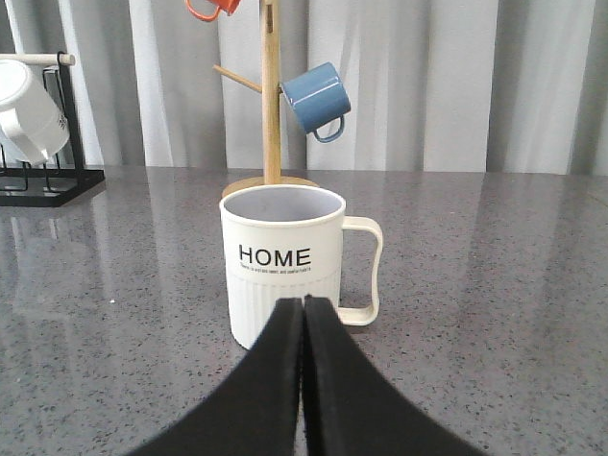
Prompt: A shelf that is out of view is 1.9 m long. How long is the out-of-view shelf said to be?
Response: The shelf is said to be 1.9 m long.

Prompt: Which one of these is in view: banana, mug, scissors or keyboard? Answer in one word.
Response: Mug

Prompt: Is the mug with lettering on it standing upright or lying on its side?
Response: Standing upright

Prompt: What is the depth value of the cup at column 282, row 272? Use a full sentence.
Response: From the lens, the cup at column 282, row 272 is about 28.6 cm away.

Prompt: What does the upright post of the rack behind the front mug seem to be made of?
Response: Light-coloured wood

